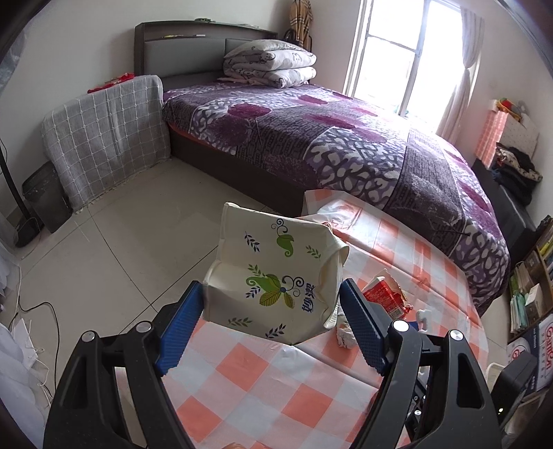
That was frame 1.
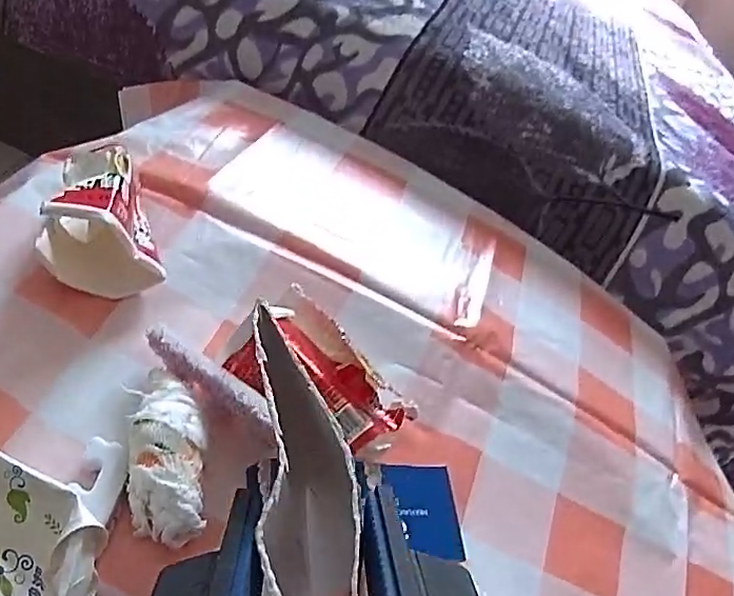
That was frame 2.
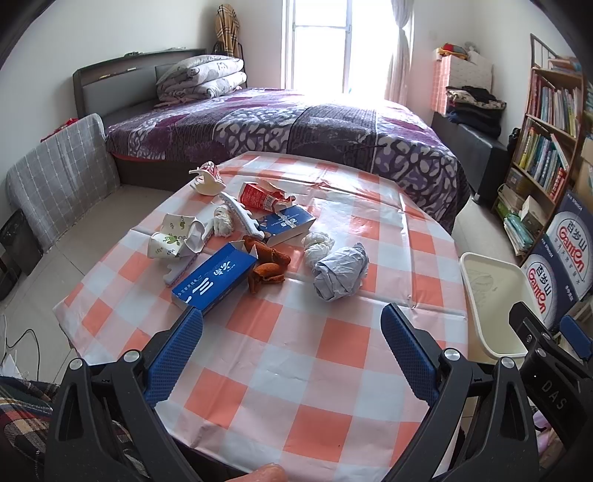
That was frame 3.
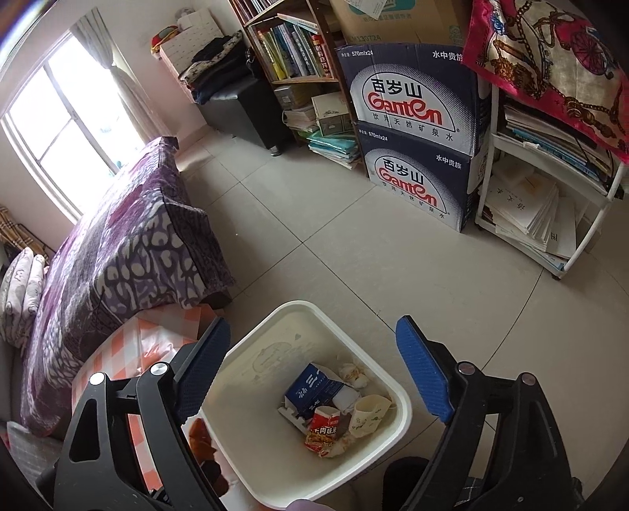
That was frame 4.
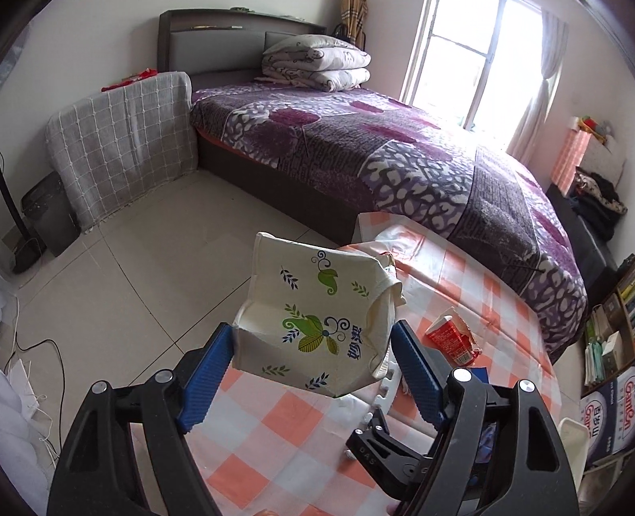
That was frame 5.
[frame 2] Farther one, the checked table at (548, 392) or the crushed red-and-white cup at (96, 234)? checked table
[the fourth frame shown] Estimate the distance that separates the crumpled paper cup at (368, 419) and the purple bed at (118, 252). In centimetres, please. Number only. 63.8
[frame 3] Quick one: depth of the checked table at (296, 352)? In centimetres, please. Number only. 23.6
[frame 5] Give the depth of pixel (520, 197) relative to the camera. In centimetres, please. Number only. 69.3
